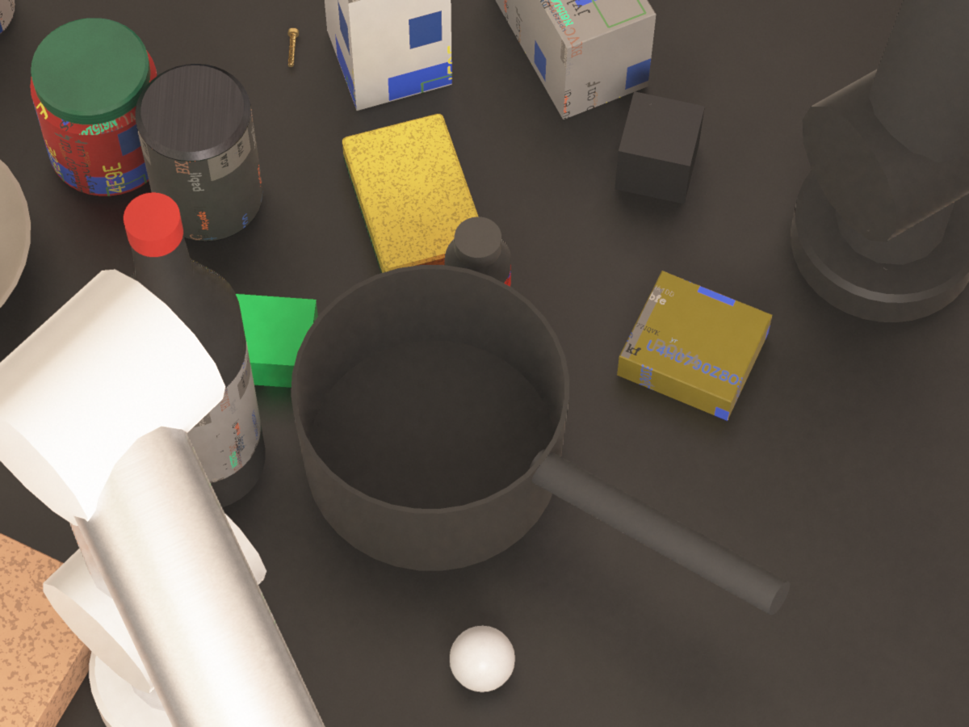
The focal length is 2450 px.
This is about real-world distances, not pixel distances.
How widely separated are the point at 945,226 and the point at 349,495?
0.433m

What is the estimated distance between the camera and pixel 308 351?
151.5 cm

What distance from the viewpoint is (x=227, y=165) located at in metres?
1.570

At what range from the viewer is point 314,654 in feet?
4.960

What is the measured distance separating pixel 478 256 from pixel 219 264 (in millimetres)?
200

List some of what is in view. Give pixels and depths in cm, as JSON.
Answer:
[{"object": "ball", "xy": [482, 658], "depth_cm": 147.0}, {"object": "box", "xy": [694, 345], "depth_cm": 158.0}]

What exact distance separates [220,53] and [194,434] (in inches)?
14.43

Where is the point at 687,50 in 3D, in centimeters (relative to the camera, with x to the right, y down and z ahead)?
(14.3, -22.0, 171.9)

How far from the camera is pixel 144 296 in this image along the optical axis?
113.9 centimetres

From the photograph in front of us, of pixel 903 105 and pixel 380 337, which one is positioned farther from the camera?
pixel 380 337

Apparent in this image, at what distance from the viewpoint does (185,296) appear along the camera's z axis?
135.9 cm

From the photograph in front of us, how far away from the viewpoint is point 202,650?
112.6cm

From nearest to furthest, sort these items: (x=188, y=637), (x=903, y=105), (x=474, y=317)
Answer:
(x=188, y=637) < (x=903, y=105) < (x=474, y=317)

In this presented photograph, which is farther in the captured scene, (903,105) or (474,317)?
(474,317)

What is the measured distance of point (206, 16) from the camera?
5.678ft

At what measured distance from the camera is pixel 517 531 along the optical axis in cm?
153.2

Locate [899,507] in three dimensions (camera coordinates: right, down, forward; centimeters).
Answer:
(26.5, 9.2, 155.9)

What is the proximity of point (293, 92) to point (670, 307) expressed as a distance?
31.5cm
